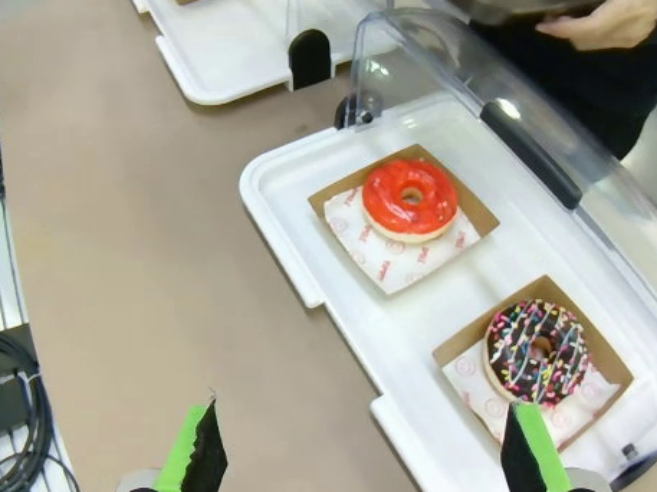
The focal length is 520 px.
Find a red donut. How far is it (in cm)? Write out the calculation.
Position in the image: (410, 194)
Opposite edges: (363, 201), (457, 201)
Size in the image = 457 - 363 = 94 px
Physical size ~ 9.2 cm
Depth = focal length * physical size / size in the image = 520 * 9.2 / 94 = 50.9 cm
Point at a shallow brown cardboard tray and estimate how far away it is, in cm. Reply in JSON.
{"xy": [607, 361], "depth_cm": 42.3}
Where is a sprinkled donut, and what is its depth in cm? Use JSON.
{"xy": [538, 354], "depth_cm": 41.5}
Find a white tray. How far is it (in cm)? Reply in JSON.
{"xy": [394, 333], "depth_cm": 45.7}
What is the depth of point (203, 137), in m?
0.574
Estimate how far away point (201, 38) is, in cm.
66.8
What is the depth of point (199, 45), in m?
0.659
